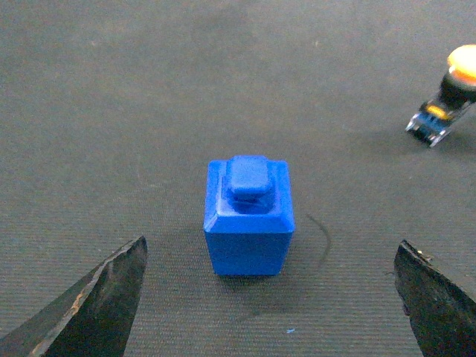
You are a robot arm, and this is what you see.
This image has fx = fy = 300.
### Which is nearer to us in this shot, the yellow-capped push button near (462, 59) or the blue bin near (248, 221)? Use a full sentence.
Between the yellow-capped push button near (462, 59) and the blue bin near (248, 221), the one closer to the camera is the blue bin.

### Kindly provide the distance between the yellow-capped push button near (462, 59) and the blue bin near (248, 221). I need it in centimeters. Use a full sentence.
The real-world distance between the yellow-capped push button near (462, 59) and the blue bin near (248, 221) is approximately 21.3 centimeters.

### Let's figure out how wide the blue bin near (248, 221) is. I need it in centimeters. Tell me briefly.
Edge to edge, the blue bin near (248, 221) spans 4.4 centimeters.

